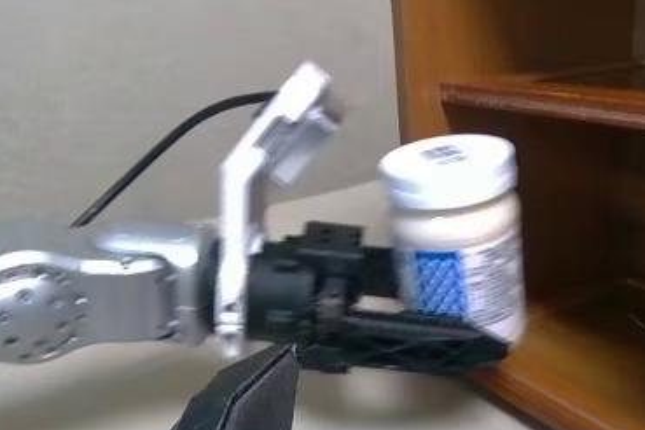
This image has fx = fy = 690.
The object referred to as the white bottle is roughly 8.0 centimetres long.
The width across the white bottle works out to 5.4 centimetres.
The white bottle sits 27.2 centimetres from the camera.
